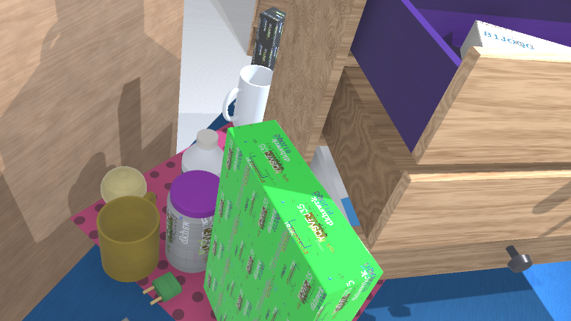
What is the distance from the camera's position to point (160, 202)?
2.338 feet

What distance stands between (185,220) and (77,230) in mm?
628

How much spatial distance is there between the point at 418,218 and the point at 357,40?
18.4 centimetres

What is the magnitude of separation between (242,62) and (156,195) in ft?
5.701

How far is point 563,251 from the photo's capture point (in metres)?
0.599

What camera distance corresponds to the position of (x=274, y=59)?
2.929 feet

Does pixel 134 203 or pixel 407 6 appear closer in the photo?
pixel 407 6

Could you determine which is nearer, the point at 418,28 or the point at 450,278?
the point at 418,28

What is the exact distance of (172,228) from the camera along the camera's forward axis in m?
0.576

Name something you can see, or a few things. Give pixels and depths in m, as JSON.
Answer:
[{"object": "ball", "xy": [122, 184], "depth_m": 0.645}, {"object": "box", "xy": [281, 246], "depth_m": 0.369}, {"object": "jar", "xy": [191, 219], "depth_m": 0.551}, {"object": "mug", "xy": [129, 227], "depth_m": 0.640}]

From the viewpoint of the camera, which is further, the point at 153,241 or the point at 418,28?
the point at 153,241

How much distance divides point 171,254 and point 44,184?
16.09 inches

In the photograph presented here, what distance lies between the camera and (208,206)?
0.550 meters

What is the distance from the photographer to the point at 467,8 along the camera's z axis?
0.483 meters

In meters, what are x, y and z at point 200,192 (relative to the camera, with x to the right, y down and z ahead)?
(-0.107, 0.040, 0.563)

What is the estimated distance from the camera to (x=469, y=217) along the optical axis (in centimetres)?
41.9

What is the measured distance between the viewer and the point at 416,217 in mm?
398

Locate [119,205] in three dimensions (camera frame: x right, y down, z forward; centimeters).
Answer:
(-22.4, 6.0, 59.8)
